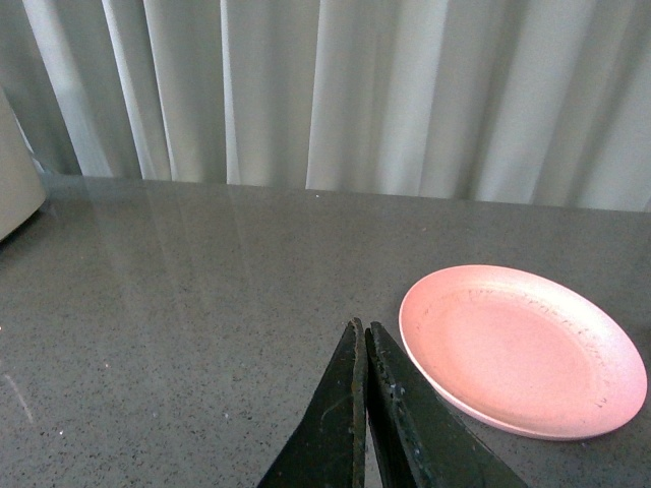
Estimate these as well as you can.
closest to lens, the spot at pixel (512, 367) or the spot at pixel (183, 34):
spot at pixel (512, 367)
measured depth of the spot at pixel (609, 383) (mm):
369
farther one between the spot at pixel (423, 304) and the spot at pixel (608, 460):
spot at pixel (423, 304)
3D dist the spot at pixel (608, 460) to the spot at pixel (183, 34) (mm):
740
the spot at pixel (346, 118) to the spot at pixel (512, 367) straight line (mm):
462
